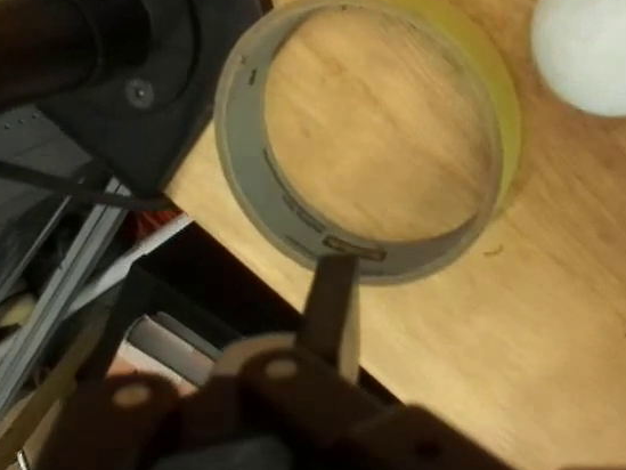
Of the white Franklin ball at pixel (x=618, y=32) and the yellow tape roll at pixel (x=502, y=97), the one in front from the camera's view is the white Franklin ball.
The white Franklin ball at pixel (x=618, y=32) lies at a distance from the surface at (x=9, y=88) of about 0.143 meters.
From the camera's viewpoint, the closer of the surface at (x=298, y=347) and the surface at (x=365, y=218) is the surface at (x=298, y=347).
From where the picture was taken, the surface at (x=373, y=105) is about 0.242 meters away.
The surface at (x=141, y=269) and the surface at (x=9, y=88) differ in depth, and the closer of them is the surface at (x=9, y=88).
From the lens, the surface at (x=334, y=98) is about 0.246 meters away.
